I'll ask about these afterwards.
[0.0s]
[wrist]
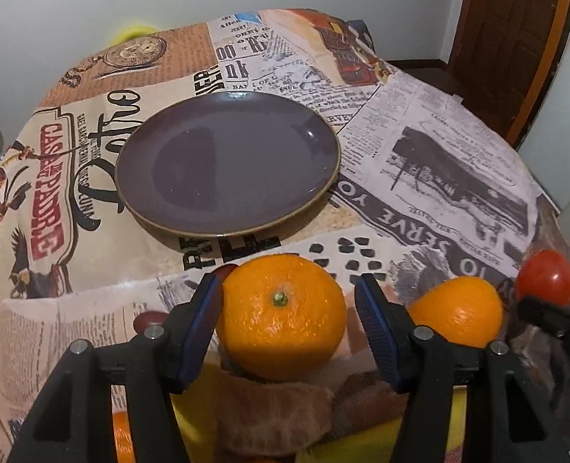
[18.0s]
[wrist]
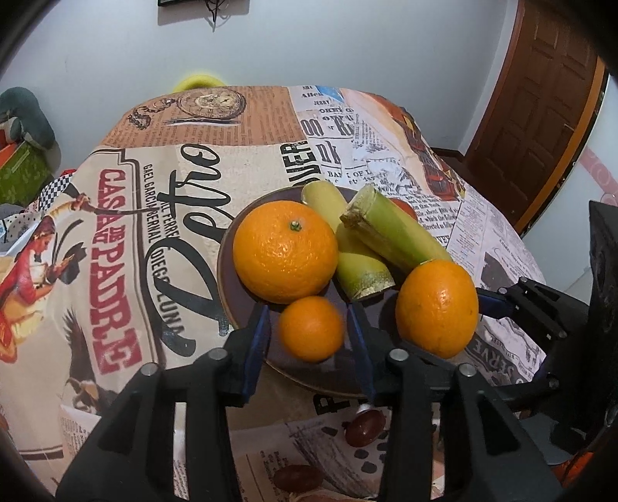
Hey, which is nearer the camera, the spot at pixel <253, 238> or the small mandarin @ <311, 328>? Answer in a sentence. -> In the comparison between the spot at pixel <253, 238> and the small mandarin @ <311, 328>, the closer to the camera is the small mandarin @ <311, 328>.
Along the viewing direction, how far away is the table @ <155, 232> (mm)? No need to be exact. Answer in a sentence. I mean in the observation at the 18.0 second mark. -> Judging by eye, the table @ <155, 232> is 185mm from the camera.
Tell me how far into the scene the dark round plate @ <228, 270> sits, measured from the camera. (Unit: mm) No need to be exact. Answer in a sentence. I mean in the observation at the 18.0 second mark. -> The estimated depth of the dark round plate @ <228, 270> from the camera is 148mm.
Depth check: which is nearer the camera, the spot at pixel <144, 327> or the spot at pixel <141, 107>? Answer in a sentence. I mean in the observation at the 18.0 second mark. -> Comparing how far the spot at pixel <144, 327> and the spot at pixel <141, 107> are from the camera, the nearer is the spot at pixel <144, 327>.
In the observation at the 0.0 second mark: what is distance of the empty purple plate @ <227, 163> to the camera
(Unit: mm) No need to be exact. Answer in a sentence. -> The estimated depth of the empty purple plate @ <227, 163> from the camera is 225mm.
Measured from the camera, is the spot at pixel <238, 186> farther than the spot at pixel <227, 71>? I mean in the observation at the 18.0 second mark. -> no
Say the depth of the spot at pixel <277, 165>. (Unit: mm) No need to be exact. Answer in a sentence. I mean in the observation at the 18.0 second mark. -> The spot at pixel <277, 165> is at a depth of 287mm.
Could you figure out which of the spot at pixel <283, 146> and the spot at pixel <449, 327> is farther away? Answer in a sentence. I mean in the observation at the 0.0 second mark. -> Of the spot at pixel <283, 146> and the spot at pixel <449, 327>, the one with the larger depth is the spot at pixel <283, 146>.
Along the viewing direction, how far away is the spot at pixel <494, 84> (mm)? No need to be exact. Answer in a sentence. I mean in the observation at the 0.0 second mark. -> Looking through the camera, the spot at pixel <494, 84> is about 1251mm away.
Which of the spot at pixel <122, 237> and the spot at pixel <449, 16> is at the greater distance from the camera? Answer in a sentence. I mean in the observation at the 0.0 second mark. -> Of the spot at pixel <122, 237> and the spot at pixel <449, 16>, the one with the larger depth is the spot at pixel <449, 16>.
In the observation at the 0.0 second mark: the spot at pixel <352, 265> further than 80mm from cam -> yes
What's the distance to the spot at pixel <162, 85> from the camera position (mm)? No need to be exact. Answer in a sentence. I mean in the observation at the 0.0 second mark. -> The depth of the spot at pixel <162, 85> is 337mm.
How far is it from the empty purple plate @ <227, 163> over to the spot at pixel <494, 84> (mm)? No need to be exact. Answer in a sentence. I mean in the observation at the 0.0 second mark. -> Measured point to point, the empty purple plate @ <227, 163> and the spot at pixel <494, 84> are 2024mm apart.
